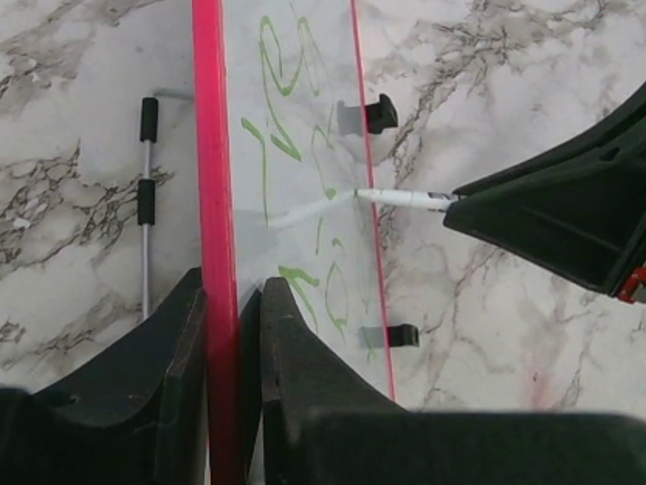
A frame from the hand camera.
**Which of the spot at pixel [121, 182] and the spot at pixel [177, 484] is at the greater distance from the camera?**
the spot at pixel [121, 182]

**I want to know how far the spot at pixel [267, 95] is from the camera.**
roughly 17.4 cm

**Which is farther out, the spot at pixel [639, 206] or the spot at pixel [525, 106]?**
the spot at pixel [525, 106]

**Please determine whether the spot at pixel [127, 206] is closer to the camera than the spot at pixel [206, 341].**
no

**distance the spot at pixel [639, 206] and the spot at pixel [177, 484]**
roughly 25.6 cm

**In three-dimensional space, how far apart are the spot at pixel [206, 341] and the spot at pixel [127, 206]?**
roughly 24.5 cm

